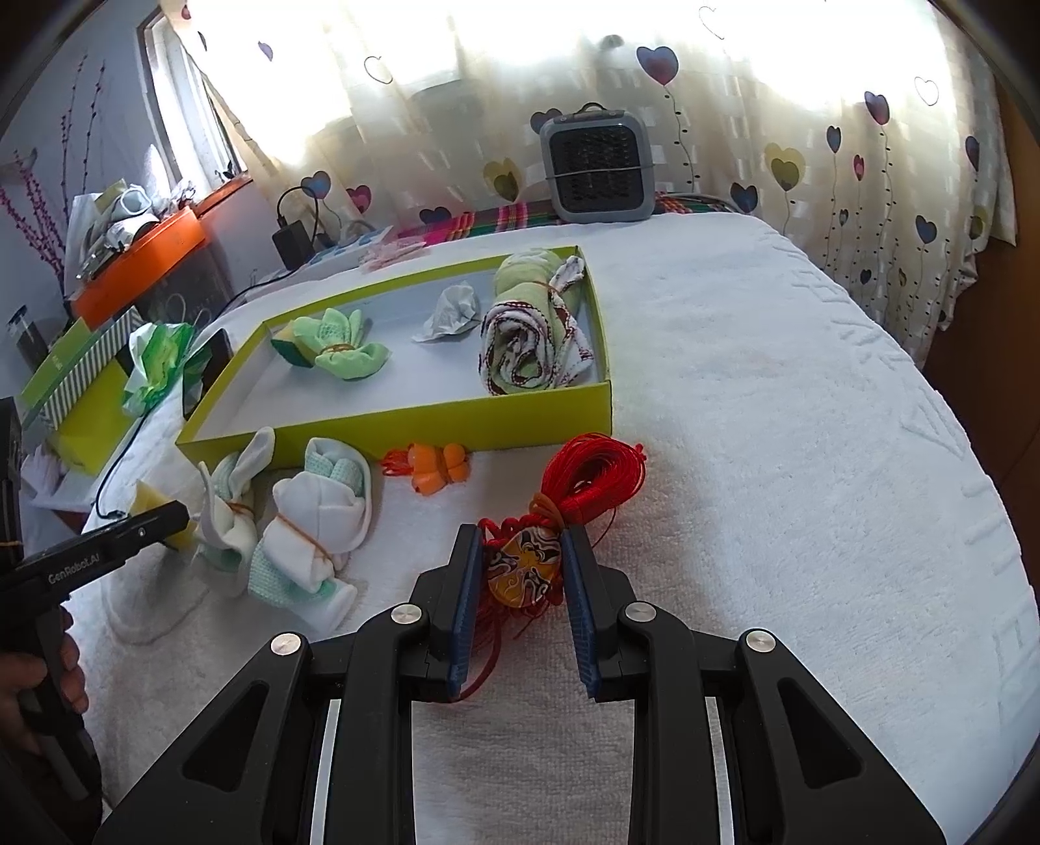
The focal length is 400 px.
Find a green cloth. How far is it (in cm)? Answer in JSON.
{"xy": [337, 329], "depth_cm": 26.3}
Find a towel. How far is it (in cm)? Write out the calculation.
Location: (536, 347)
Edges: (481, 327), (575, 318)
Size in the image = √((575 - 481)² + (327 - 318)²) = 94 px
True size ≈ 4.4 cm
Depth = focal length · true size / size in the image = 400 · 4.4 / 94 = 18.7 cm
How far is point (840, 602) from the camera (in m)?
0.101
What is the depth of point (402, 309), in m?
0.284
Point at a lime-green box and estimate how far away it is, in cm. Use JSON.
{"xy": [323, 403], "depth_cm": 23.6}
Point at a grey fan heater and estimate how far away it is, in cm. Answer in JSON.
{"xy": [597, 153], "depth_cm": 33.5}
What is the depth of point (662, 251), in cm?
29.9
